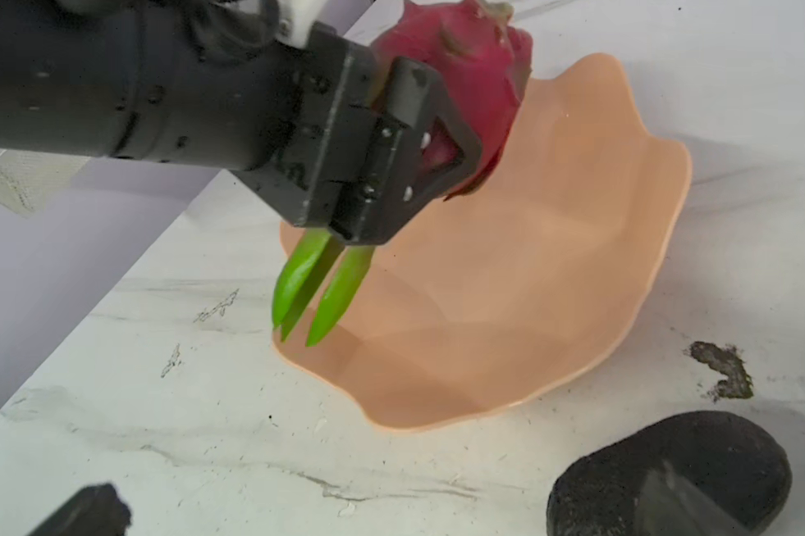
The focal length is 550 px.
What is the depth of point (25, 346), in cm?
59.2
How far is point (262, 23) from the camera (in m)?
0.18
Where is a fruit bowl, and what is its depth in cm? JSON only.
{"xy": [535, 279], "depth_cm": 34.2}
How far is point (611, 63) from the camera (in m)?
0.34
